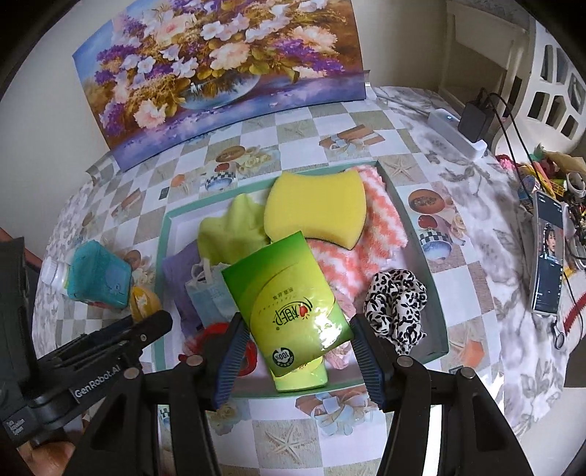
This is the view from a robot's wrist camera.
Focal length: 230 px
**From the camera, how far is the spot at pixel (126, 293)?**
The camera is 26.1 cm from the spot at pixel (126, 293).

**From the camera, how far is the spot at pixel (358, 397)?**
The camera is 18.0 cm from the spot at pixel (358, 397).

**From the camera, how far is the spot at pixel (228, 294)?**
The camera is 19.6 cm from the spot at pixel (228, 294).

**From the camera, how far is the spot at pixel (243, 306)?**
The camera is 10.7 cm from the spot at pixel (243, 306).

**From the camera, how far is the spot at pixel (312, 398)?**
The camera is 18.7 cm from the spot at pixel (312, 398).

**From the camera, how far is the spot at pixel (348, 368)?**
The camera is 19.1 cm from the spot at pixel (348, 368).

